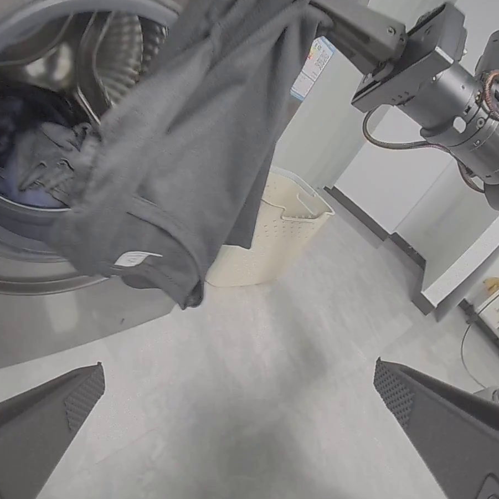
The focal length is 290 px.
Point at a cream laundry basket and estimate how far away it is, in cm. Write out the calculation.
Position in the image: (294, 204)
Endpoints: (243, 285), (306, 184)
Size in the image = √((306 − 243)² + (285 − 184)²) = 119 px
True size ≈ 44.6 cm
Distance = focal length × true size / size in the image = 290 × 44.6 / 119 = 108.7 cm
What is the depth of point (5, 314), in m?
0.334
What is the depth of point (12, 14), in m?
0.146
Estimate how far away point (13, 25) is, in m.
0.152
